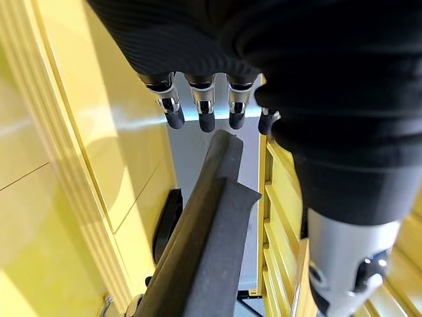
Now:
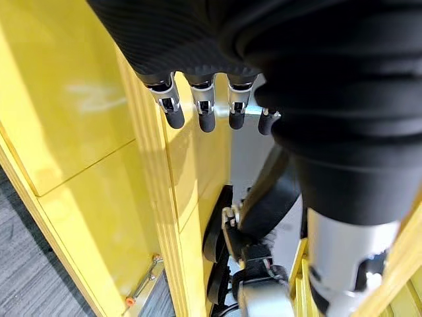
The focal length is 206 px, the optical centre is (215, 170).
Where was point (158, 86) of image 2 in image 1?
on the gripper
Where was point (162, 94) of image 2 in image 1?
on the gripper
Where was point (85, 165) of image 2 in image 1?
out of view
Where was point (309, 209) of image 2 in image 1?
on the gripper
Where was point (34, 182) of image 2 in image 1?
out of view
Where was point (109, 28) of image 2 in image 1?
on the gripper
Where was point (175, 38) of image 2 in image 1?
on the gripper
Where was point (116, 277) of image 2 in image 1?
out of view
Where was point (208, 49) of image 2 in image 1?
on the gripper
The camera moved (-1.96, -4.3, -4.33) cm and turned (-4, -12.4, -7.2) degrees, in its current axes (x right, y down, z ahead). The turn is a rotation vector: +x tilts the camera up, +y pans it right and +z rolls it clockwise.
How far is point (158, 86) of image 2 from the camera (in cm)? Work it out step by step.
Same point in image 1: it moves with the camera, so can't triangulate
Depth ~ 12.7 cm
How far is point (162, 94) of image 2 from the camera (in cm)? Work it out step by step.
Same point in image 1: it moves with the camera, so can't triangulate
Depth ~ 13.7 cm
